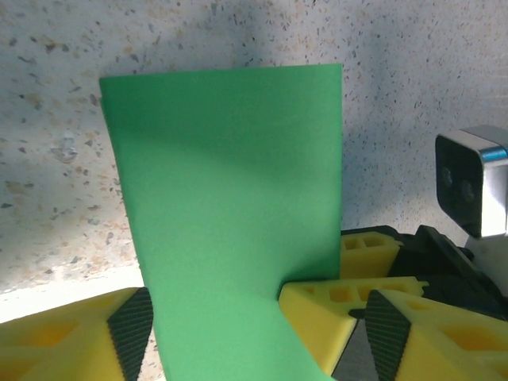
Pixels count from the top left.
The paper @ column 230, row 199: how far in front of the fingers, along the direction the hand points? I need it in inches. 1.9
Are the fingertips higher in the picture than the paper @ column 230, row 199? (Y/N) N
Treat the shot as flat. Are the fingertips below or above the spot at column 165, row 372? above
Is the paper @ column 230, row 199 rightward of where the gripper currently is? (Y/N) N
